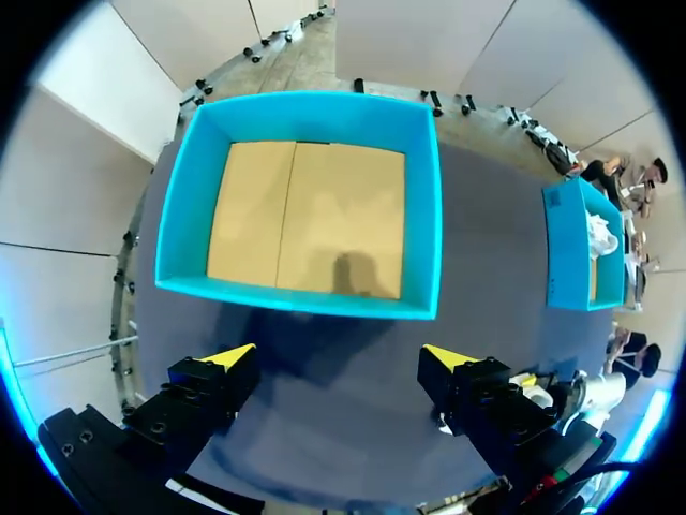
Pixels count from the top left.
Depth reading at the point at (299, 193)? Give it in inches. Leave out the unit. 15.2
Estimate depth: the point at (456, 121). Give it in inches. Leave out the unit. 49.4
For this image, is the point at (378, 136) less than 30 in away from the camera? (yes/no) Yes
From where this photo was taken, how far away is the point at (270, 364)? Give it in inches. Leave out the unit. 14.7
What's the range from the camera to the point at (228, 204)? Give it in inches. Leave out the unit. 15.0
